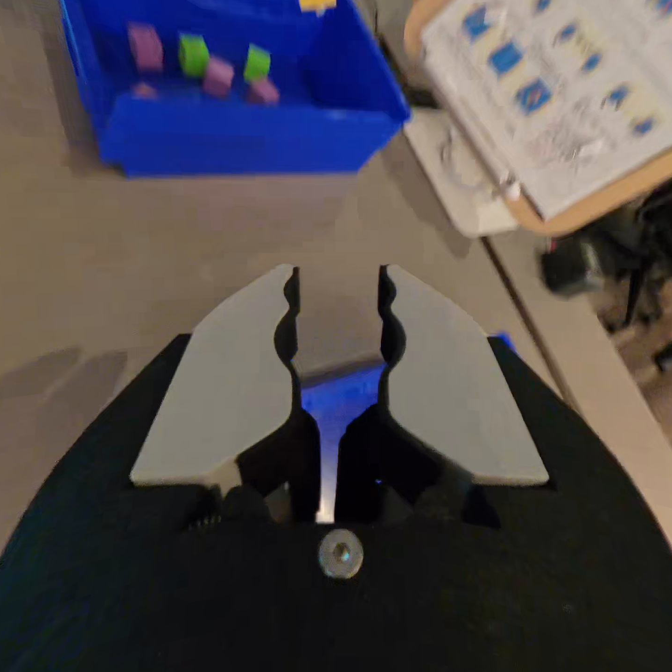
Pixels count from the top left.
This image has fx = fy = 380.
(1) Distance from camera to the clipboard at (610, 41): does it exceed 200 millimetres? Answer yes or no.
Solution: Yes.
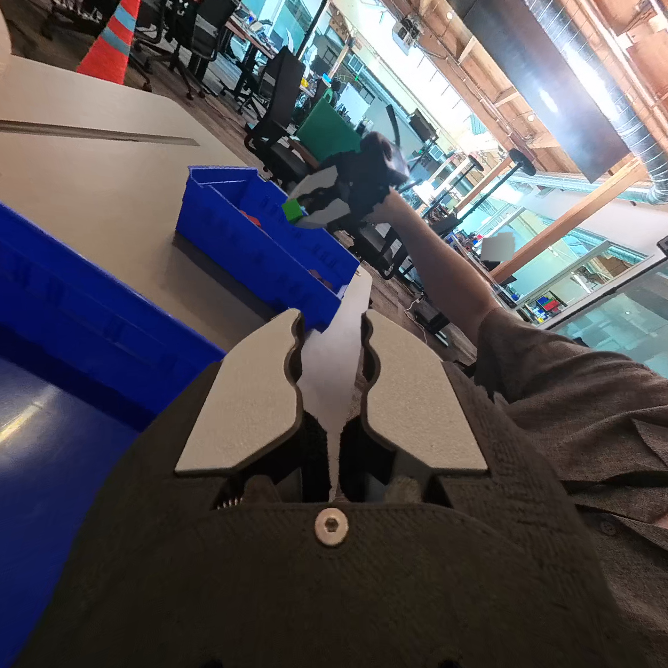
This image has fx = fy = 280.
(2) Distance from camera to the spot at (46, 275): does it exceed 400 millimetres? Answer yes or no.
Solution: No.
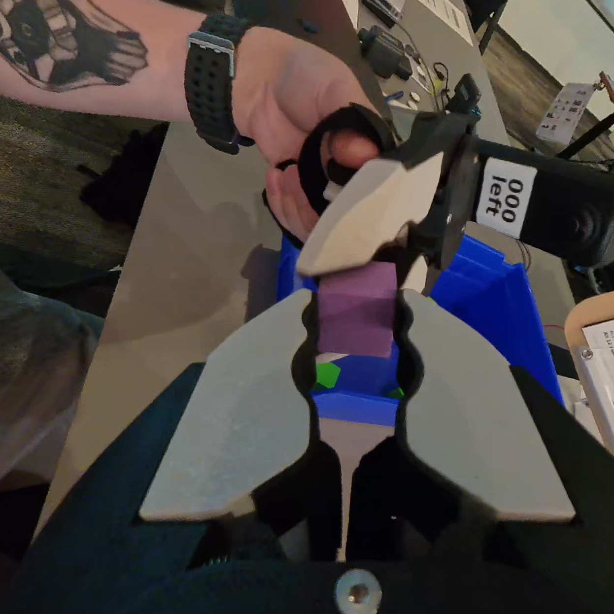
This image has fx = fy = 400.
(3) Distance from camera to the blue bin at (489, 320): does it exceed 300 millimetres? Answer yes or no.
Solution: Yes.
